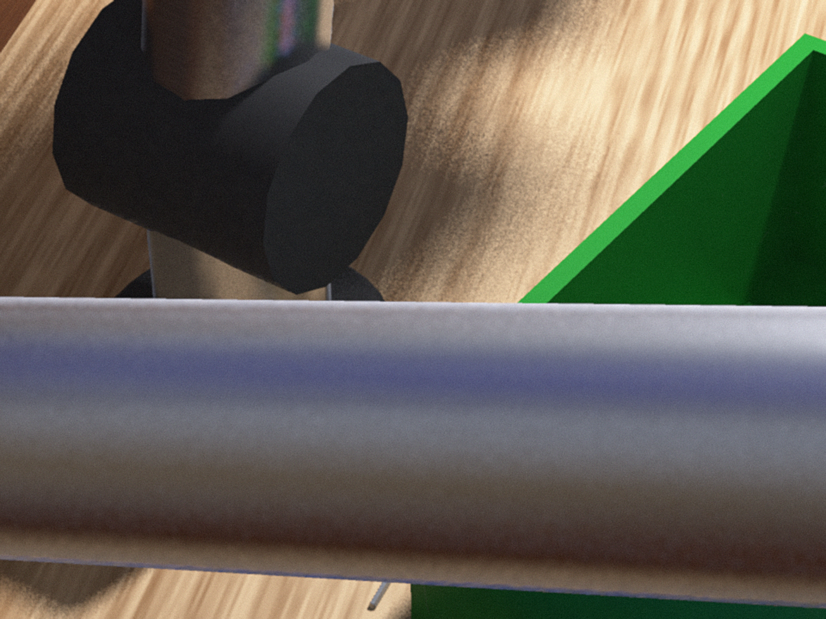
Operator: distance from the surface at (297,580) to the surface at (175,578)?
(A) 10.9cm
(B) 5.0cm
(C) 2.3cm
Robot: (B) 5.0cm
Operator: distance from the surface at (457,609) to the surface at (760,206)?
(A) 25.6cm
(B) 13.4cm
Robot: (A) 25.6cm
Operator: distance from the surface at (576,111) to the surface at (66,230)?
(A) 14.6cm
(B) 8.0cm
(C) 26.6cm
Robot: (C) 26.6cm
Operator: Assess if the surface at (66,230) is at a larger distance from the camera than the surface at (457,609).
(A) Yes
(B) No
Robot: (A) Yes
Operator: is the surface at (175,578) closer than 70cm to the camera
(A) Yes
(B) No
Robot: (B) No
Operator: camera to the surface at (760,206) distance pls
(A) 112.2cm
(B) 201.2cm
Robot: (A) 112.2cm
Operator: How much extra distance from the camera does the surface at (576,111) have compared with the surface at (297,580)?
(A) 25.0cm
(B) 16.9cm
Robot: (A) 25.0cm
Operator: The surface at (145,252) closer than 80cm to the lens?
(A) No
(B) Yes
Robot: (A) No
